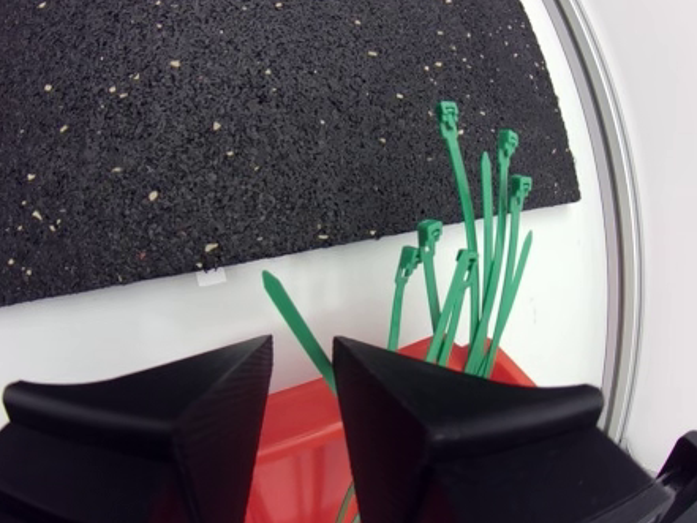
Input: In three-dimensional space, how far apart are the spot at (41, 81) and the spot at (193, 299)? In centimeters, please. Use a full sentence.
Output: Taking depth into account, the spot at (41, 81) and the spot at (193, 299) are 15.0 cm apart.
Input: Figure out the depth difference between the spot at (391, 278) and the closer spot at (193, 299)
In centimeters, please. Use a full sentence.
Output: The range offset of the spot at (391, 278) beyond the spot at (193, 299) is 4.4 cm.
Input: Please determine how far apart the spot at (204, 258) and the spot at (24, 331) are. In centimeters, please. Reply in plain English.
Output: Straight-line distance, the spot at (204, 258) to the spot at (24, 331): 11.4 cm.
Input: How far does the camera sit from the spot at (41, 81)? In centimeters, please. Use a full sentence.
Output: The spot at (41, 81) has a depth from the camera of 12.0 cm.
